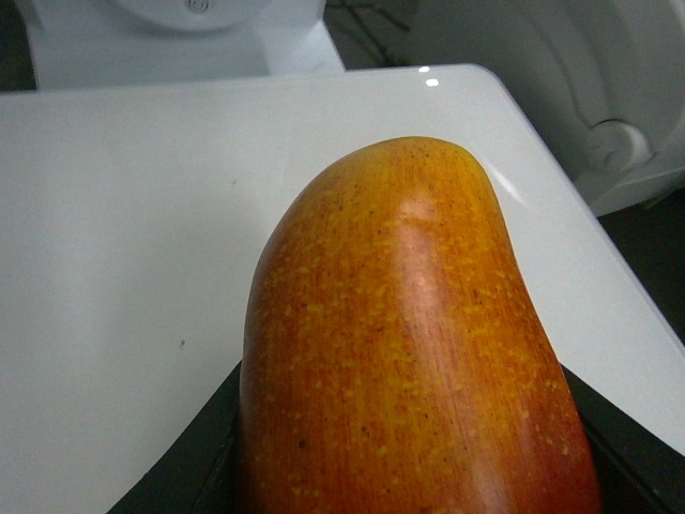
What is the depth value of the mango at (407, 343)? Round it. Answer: 6 cm, roughly.
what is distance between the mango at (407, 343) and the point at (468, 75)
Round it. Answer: approx 24 cm
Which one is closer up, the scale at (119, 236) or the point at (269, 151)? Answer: I'd say the scale at (119, 236).
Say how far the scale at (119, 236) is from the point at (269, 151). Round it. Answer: Straight line: 8 cm.
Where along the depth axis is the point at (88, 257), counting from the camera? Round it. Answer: The camera is 16 cm from the point at (88, 257).
